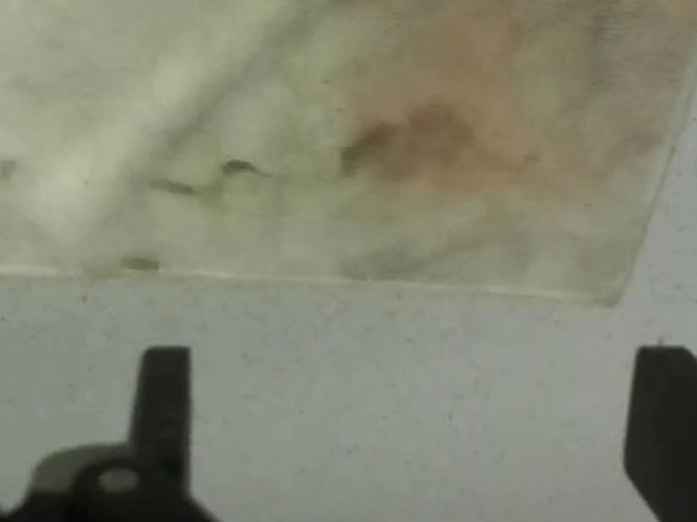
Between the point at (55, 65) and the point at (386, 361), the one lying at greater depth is the point at (386, 361).
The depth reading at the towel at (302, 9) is 38 centimeters.
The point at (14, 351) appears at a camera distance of 49 centimeters.
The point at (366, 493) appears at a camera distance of 55 centimeters.
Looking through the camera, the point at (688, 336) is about 49 centimeters away.
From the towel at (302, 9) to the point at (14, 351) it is 22 centimeters.
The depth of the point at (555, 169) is 43 centimeters.
